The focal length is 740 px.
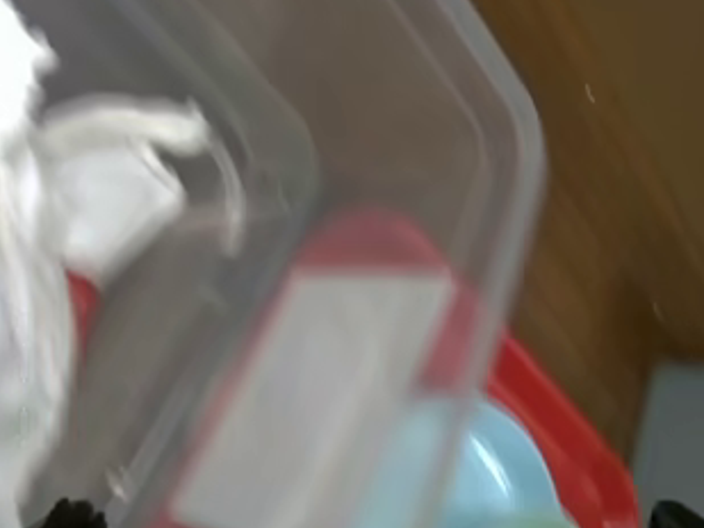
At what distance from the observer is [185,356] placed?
231mm

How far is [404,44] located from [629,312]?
326mm

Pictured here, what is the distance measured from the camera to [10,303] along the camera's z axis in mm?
179

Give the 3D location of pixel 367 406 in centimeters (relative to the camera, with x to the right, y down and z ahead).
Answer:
(0.4, 3.3, 17.3)

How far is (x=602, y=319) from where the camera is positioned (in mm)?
435

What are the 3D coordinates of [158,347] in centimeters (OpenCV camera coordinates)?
(-5.9, 2.5, 22.7)

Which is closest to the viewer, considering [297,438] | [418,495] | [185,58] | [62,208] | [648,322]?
[418,495]

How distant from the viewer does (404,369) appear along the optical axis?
6.78 inches

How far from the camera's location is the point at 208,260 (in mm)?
241

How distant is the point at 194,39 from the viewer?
23.6 cm

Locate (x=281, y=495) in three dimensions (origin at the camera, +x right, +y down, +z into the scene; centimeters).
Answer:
(-1.6, 5.4, 17.3)

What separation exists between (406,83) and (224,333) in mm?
96

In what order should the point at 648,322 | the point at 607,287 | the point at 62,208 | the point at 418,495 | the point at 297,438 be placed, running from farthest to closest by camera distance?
the point at 648,322 > the point at 607,287 > the point at 62,208 > the point at 297,438 > the point at 418,495

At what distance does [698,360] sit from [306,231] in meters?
0.40

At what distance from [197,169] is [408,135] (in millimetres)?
71

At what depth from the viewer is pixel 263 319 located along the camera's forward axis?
0.23m

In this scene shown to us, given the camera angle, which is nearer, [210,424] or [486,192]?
[486,192]

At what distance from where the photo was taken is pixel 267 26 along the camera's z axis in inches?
8.46

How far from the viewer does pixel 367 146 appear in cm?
23.0

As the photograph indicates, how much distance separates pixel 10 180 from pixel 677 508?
0.16m

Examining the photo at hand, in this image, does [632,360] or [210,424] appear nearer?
[210,424]

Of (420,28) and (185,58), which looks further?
(185,58)

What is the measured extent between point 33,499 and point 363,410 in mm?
93
